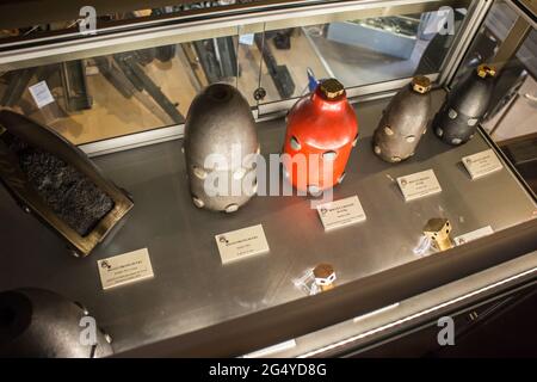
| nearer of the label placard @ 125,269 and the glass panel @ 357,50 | the label placard |
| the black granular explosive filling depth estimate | 1.06 m |
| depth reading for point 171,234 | 1.21 m |
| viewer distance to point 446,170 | 1.34 m |
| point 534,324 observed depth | 1.50 m |
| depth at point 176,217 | 1.23 m |
